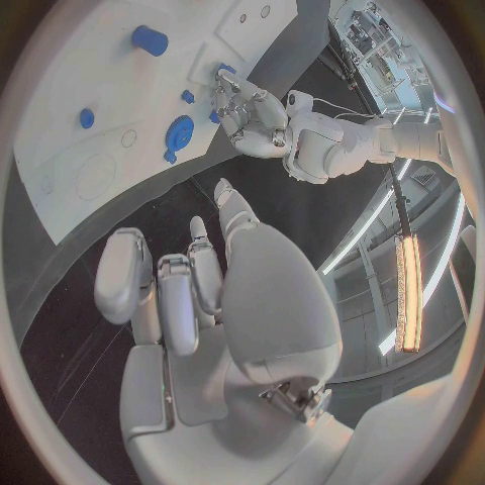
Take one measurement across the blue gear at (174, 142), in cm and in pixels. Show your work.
Physical span ≈ 7.8 cm
Endpoints: (166, 159), (188, 116)
Span in pixels = √((188 − 166)² + (159 − 116)²) = 48 px
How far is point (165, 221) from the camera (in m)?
0.75
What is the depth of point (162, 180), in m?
0.28
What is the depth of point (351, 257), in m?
2.21
